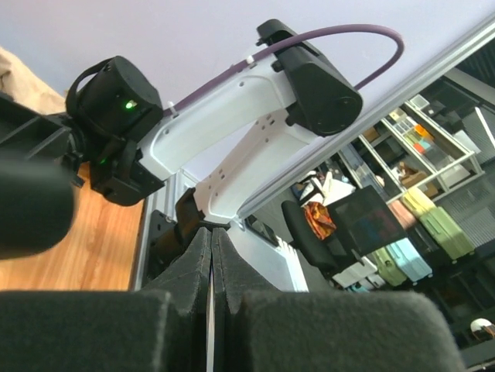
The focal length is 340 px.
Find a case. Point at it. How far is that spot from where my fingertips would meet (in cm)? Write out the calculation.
Where the fingertips would meet: pixel (213, 231), depth ≈ 14.9 cm
Case: pixel (437, 221), depth ≈ 340.7 cm
Ahead = object depth − fingertip depth = 340.7 − 14.9 = 325.8 cm
Right of the fingertips ≈ 229.3 cm
Down from the fingertips ≈ 30.8 cm
Total distance = √(ahead² + right² + down²) = √(325.8² + 229.3² + 30.8²) = 399.6 cm
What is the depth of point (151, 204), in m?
0.664
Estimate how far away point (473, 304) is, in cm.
317.6
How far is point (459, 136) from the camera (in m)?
3.774
